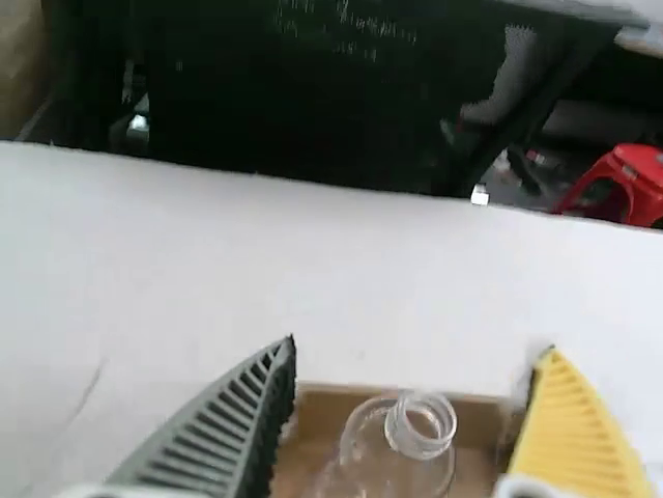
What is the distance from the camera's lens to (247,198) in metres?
0.421

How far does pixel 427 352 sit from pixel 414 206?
0.186 m

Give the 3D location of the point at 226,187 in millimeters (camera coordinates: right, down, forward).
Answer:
(-95, -59, 425)

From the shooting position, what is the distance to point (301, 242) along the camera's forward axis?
39.7cm

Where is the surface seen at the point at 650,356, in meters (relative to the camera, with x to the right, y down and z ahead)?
(0.262, 0.086, 0.385)

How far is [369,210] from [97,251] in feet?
0.797

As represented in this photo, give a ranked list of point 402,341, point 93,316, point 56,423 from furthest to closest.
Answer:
point 402,341 > point 93,316 > point 56,423

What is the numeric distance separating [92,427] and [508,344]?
28.6 centimetres

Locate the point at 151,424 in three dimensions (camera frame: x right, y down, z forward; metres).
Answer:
(-0.091, 0.087, 0.238)

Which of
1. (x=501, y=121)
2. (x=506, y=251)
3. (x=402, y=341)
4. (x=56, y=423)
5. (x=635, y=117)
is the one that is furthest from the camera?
(x=635, y=117)

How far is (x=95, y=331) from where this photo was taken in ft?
0.897

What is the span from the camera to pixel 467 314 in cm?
37.8

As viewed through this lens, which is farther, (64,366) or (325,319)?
(325,319)

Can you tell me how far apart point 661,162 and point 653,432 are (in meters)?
1.403

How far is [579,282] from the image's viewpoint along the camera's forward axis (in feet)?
1.458

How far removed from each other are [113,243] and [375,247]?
0.213 metres

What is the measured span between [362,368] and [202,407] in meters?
0.223

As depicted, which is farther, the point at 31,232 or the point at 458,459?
the point at 31,232

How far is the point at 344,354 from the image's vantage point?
310 millimetres

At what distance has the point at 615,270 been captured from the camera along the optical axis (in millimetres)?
472

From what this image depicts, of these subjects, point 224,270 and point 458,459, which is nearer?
point 458,459

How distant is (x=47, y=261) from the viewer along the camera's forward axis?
1.006ft

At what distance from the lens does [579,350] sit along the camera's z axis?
374 millimetres
